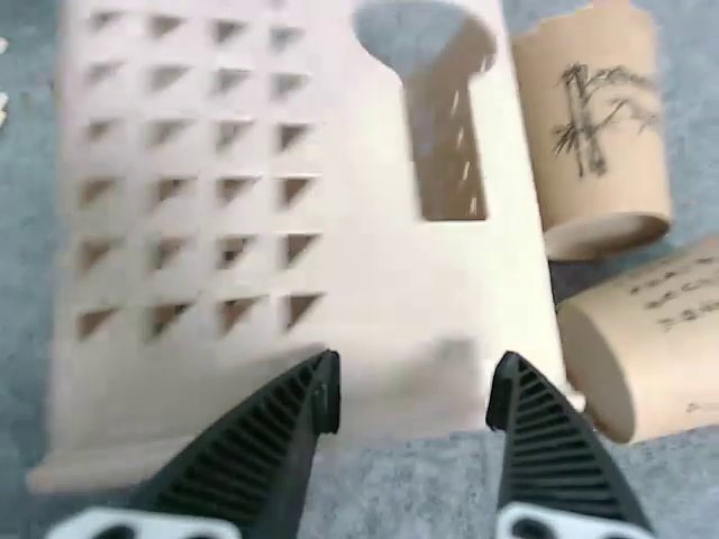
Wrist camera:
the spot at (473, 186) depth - 7.2 inches.
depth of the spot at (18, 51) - 10.6 inches.
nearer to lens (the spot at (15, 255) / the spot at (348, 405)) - The spot at (348, 405).
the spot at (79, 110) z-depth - 6.0 inches.
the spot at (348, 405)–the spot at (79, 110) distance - 4.7 inches.
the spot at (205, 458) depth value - 3.5 inches.
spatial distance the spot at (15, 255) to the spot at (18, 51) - 4.9 inches.
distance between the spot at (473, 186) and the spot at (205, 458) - 5.2 inches.
